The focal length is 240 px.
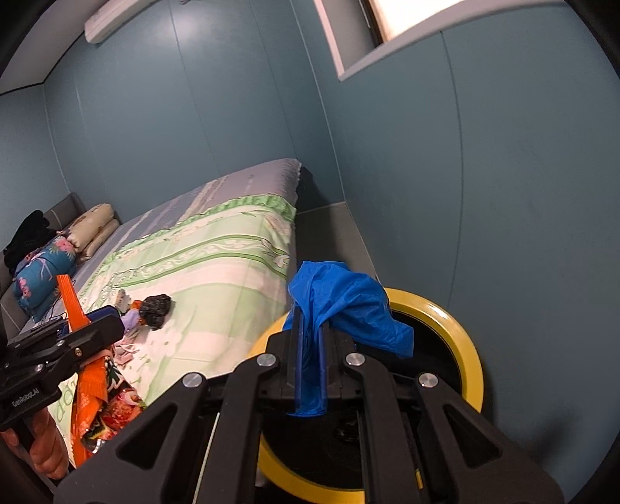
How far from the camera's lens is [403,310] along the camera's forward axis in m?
0.287

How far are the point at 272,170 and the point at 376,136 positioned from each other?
0.903 meters

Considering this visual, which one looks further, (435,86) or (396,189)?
(396,189)

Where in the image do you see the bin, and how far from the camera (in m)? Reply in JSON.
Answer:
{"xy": [461, 337], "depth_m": 0.214}

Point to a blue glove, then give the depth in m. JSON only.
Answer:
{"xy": [345, 306], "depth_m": 0.114}

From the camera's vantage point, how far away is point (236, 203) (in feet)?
3.106

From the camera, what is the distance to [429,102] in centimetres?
24.4

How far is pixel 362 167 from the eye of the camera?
84.0 centimetres

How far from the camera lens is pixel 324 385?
7.1 cm

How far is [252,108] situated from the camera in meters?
1.409

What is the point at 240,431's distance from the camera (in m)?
0.046

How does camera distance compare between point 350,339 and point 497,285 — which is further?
point 497,285

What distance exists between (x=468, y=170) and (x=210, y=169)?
5.871 ft

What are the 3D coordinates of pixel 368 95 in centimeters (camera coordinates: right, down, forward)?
(14.3, -38.2, 48.1)

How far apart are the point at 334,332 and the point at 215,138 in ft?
5.905

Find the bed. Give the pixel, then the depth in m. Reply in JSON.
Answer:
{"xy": [217, 268], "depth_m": 0.501}

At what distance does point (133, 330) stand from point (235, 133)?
1.518 m

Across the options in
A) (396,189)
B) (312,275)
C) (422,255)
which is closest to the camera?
(312,275)

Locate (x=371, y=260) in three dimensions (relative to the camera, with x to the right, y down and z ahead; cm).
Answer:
(31.7, 4.4, 120.8)

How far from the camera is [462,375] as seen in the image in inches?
7.48
